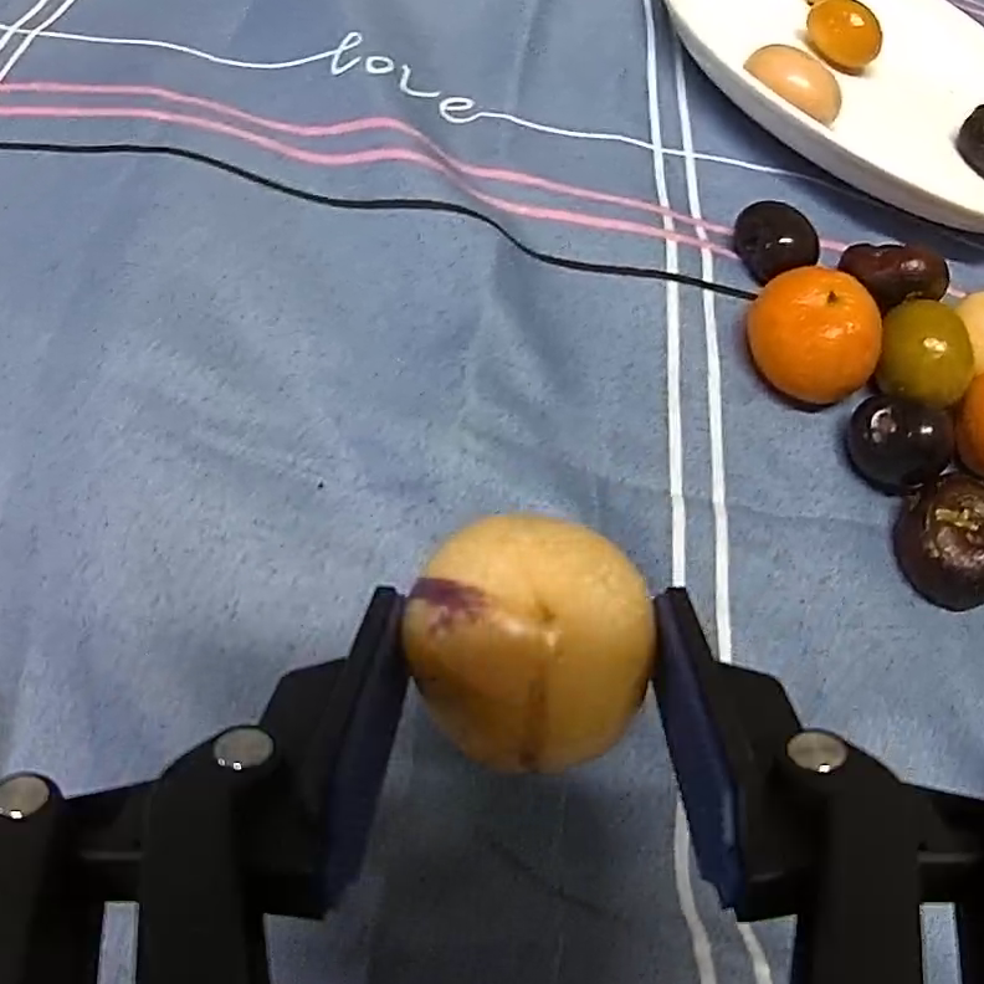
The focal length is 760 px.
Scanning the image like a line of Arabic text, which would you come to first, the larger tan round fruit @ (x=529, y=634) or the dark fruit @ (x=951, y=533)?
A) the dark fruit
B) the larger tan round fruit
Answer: A
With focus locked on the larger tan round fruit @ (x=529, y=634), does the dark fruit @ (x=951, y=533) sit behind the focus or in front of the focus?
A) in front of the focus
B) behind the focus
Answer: B
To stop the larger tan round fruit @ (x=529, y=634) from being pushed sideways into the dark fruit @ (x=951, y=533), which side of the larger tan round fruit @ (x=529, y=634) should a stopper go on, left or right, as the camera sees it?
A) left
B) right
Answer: B
